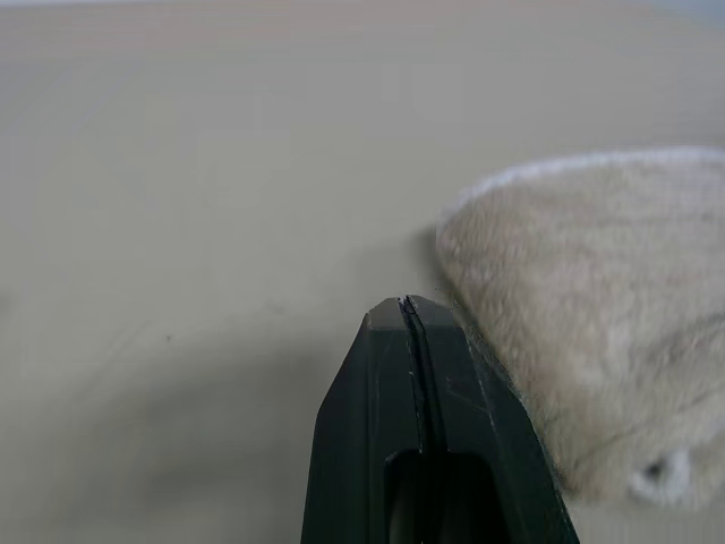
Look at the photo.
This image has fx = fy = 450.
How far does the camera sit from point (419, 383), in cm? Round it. 7 centimeters
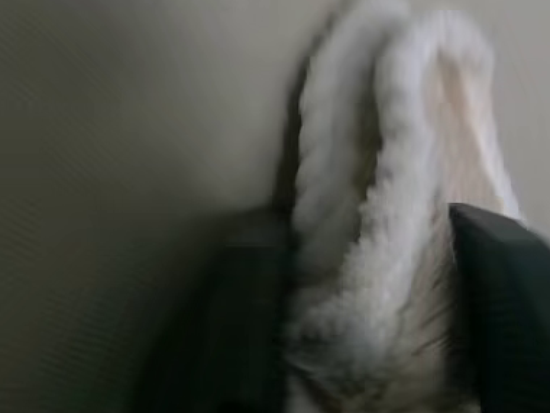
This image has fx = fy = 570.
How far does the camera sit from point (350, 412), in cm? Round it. 8 centimeters
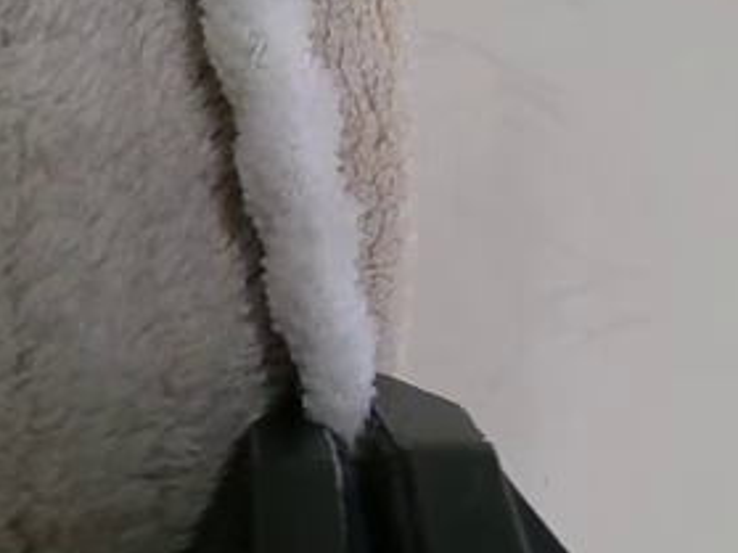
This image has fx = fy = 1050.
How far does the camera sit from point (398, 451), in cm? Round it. 7 centimeters
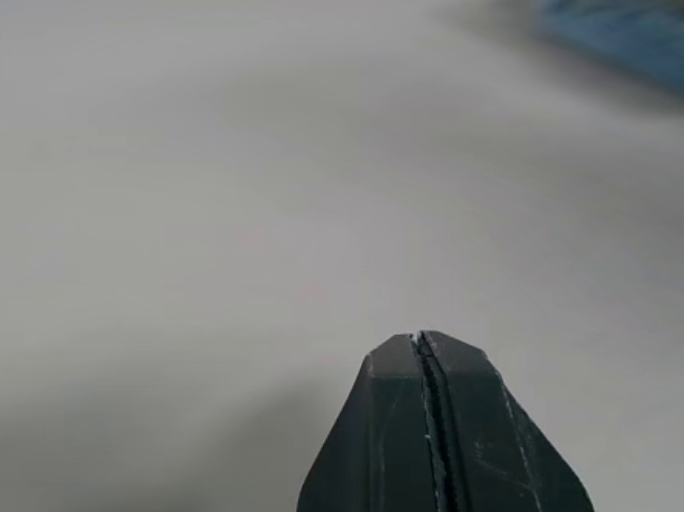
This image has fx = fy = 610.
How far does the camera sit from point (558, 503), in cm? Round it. 6 centimeters
